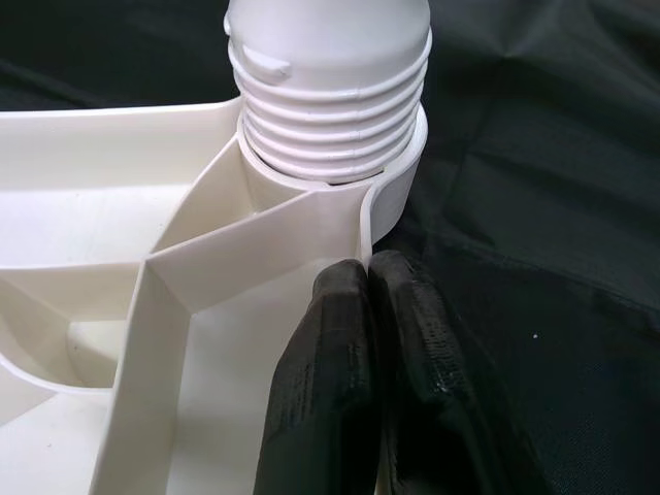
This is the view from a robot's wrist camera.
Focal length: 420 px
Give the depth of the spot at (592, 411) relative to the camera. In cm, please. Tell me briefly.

Seen from the camera, the spot at (592, 411) lies at a depth of 11.7 cm.

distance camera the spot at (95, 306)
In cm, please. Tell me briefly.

The z-distance from the camera to the spot at (95, 306) is 14.6 cm.

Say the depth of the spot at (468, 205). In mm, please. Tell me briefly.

The camera sees the spot at (468, 205) at a depth of 153 mm.

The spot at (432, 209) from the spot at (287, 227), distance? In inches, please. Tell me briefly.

The estimated distance from the spot at (287, 227) to the spot at (432, 209) is 2.2 in.

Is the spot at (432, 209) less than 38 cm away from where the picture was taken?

yes

